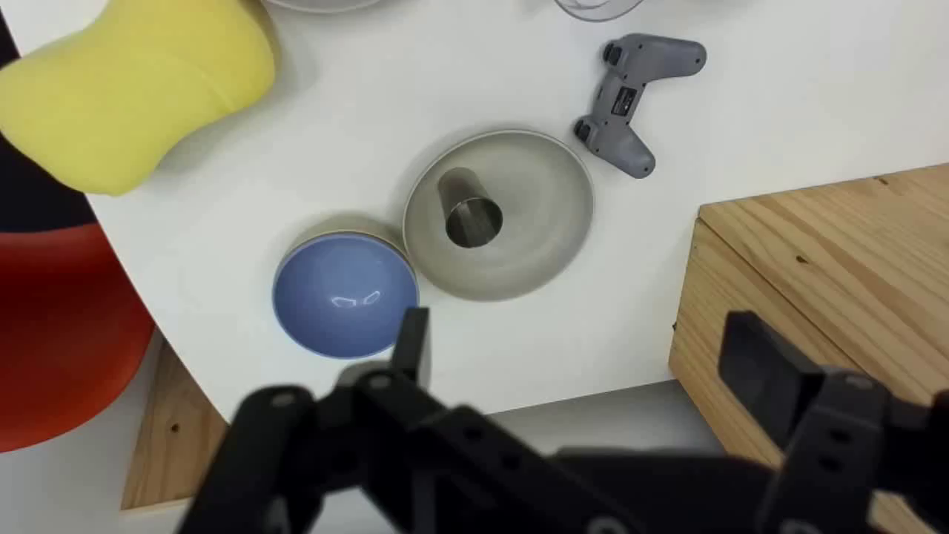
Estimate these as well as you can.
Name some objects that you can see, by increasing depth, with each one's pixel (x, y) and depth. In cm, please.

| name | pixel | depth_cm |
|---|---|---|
| yellow sponge | [98, 107] | 43.6 |
| gray game controller | [634, 61] | 54.4 |
| metal cup | [473, 219] | 54.5 |
| blue bowl | [336, 294] | 62.4 |
| gray plate | [543, 190] | 64.2 |
| red chair | [75, 331] | 79.0 |

